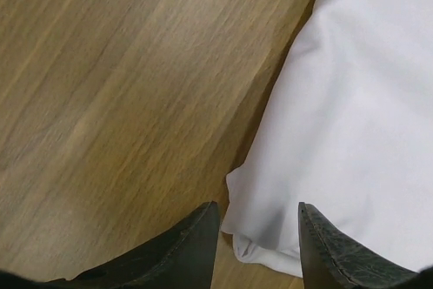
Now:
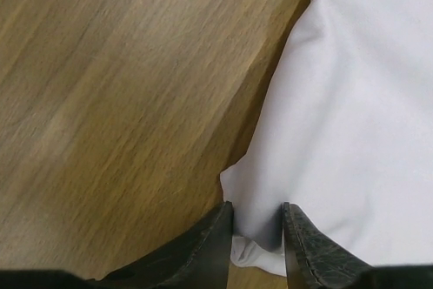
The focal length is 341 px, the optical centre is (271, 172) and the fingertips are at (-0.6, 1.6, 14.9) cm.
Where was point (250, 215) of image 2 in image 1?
[251, 214]
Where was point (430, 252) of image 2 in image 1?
out of view
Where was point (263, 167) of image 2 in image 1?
[263, 170]
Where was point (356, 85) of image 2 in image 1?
[355, 93]
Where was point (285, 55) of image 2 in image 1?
[286, 65]
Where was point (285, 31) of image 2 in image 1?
[288, 42]
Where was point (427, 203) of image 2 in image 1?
[428, 205]
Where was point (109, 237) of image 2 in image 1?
[124, 232]
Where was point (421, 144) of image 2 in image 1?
[421, 148]
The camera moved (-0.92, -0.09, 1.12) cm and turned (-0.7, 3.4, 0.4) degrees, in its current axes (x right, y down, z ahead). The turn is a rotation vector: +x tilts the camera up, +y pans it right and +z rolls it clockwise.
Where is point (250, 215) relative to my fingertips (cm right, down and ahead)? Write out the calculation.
In image 1: (251, 214)
Lens distortion: small
With the camera's turn undone = (251, 214) rotated by (0.7, -3.4, -0.4) degrees = (231, 210)
Parallax in x = 231 − 250 = -19 px
Pixels from centre = 231 − 271 = -40 px
Depth = (focal length × move right − pixels from centre × move ahead) ÷ parallax = (341 × (-0.92) − (-40) × 1.12) ÷ (-19) = (-313.72 − (-44.8)) ÷ (-19) = -268.92 ÷ (-19) = 14.2 cm
Right of the camera = (x − centre x) × depth ÷ focal length = (250 − 271) × 14.2 ÷ 341 = -0.9 cm
Down from the camera = (y − centre y) × depth ÷ focal length = (215 − 172) × 14.2 ÷ 341 = 1.8 cm
From the fingertips = (right, down, depth) − fingertips = (-0.9, 1.8, 14.2) − (-0.6, 1.6, 14.9) = (-0.3, 0.2, -0.7) cm
Would closing now pinch that exact spot? yes
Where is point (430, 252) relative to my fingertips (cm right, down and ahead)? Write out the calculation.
In image 1: out of view, so can't triangulate
Estimated depth ≈ 20.9 cm
Right of the camera ≈ 9.9 cm
Down from the camera ≈ 4.9 cm
From the fingertips = (right, down, depth) − fingertips = (9.9, 4.9, 20.9) − (-0.6, 1.6, 14.9) = (10.5, 3.3, 6.0) cm
Would closing now pinch that exact spot? no
